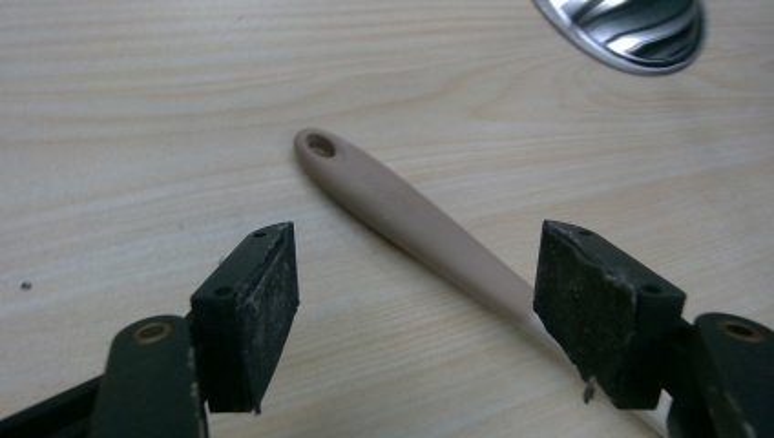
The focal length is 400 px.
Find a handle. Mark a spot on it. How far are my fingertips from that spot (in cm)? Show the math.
Where the fingertips would meet: pixel (420, 245), depth ~ 11.4 cm
Handle: pixel (402, 205), depth ~ 16.7 cm
Ahead = object depth - fingertip depth = 16.7 - 11.4 = 5.3 cm
Right of the fingertips ~ -0.3 cm
Down from the fingertips ~ -1.3 cm
Straight-line distance = sqrt(ahead**2 + right**2 + down**2) = sqrt(5.3**2 + (-0.3)**2 + (-1.3)**2) = 5.5 cm
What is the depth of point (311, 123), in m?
0.178
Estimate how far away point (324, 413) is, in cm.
14.5
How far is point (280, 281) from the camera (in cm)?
8.7
